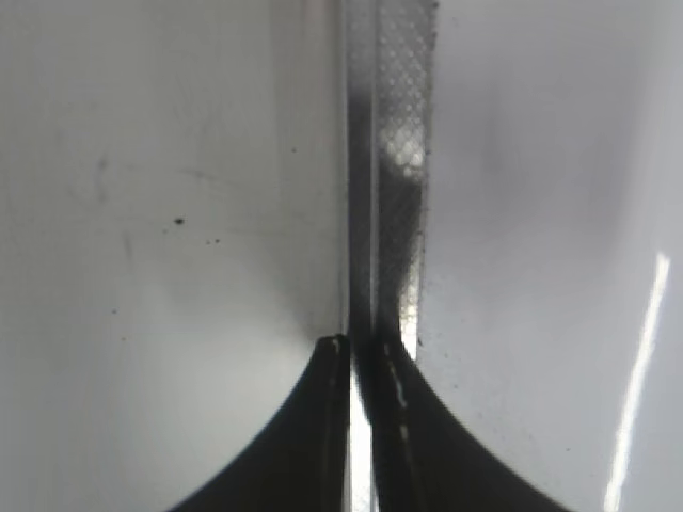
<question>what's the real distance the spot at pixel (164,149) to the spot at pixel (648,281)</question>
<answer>11.8 centimetres.</answer>
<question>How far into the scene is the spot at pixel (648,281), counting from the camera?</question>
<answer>13.0 centimetres.</answer>
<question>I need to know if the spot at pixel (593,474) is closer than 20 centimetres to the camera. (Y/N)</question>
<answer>Y.</answer>
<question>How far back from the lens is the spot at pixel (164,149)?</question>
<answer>11.3 centimetres.</answer>
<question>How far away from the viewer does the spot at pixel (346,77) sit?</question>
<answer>11.1 centimetres.</answer>
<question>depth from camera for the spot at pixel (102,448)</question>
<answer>14.1 centimetres.</answer>
